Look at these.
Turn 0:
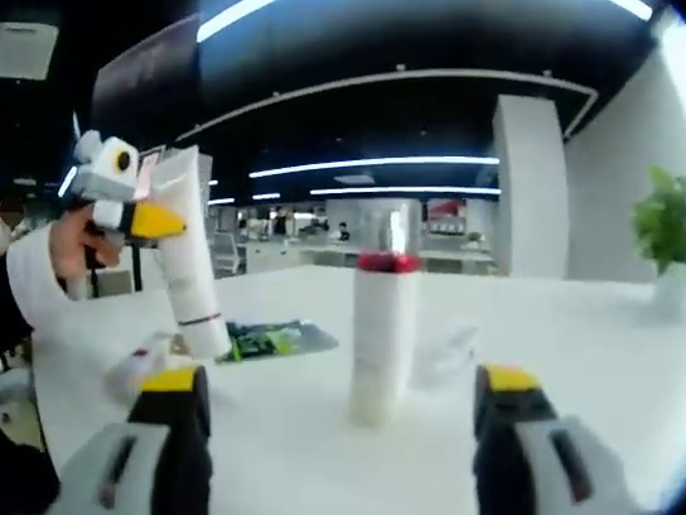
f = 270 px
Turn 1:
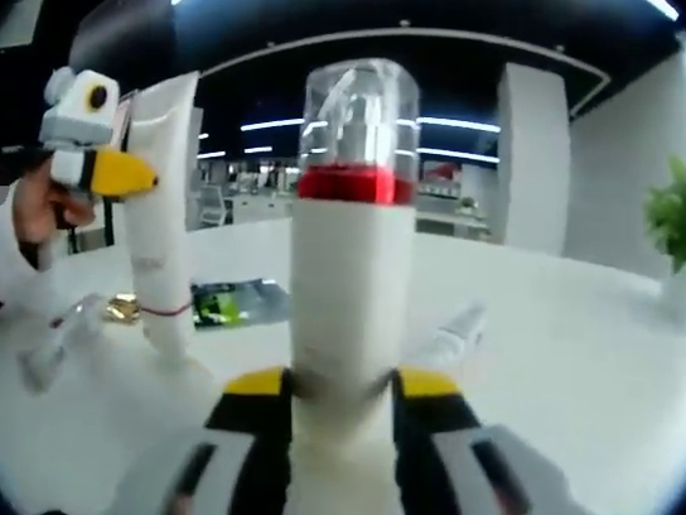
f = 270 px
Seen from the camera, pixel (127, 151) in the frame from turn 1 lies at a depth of 0.11 metres.
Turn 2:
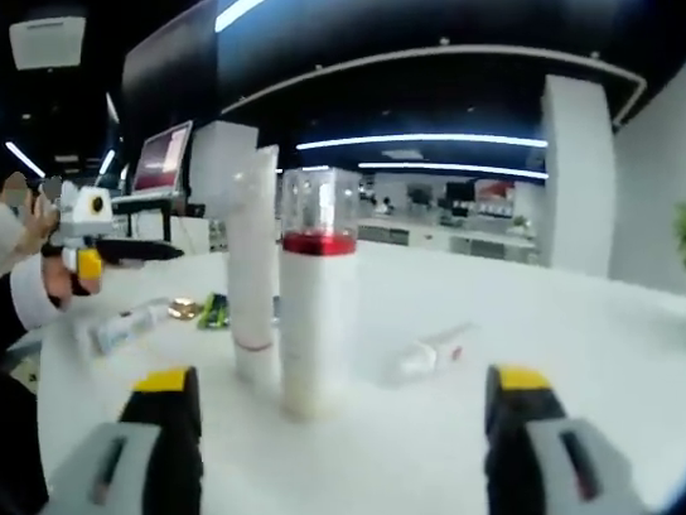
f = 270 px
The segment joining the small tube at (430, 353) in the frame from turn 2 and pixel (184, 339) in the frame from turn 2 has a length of 0.27 metres.
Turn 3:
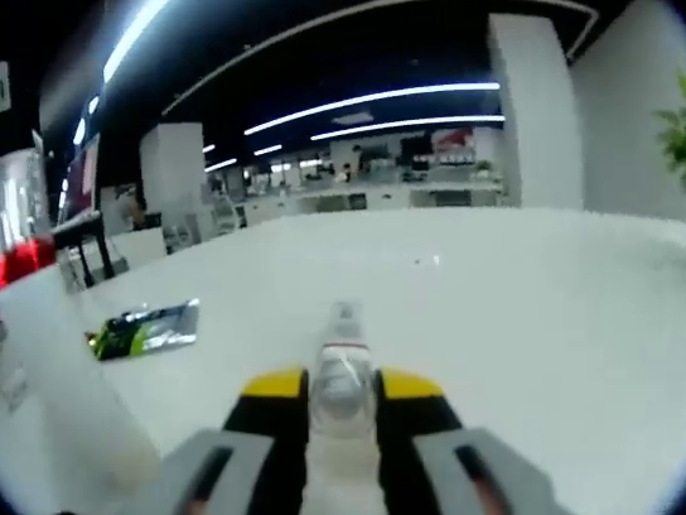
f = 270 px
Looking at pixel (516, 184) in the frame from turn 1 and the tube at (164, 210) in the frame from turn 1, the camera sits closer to the tube at (164, 210) in the frame from turn 1.
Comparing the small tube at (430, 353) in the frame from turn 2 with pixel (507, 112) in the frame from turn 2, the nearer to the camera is the small tube at (430, 353) in the frame from turn 2.
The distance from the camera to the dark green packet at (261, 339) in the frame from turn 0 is 0.32 metres.
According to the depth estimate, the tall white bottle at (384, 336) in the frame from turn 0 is 0.16 metres from the camera.
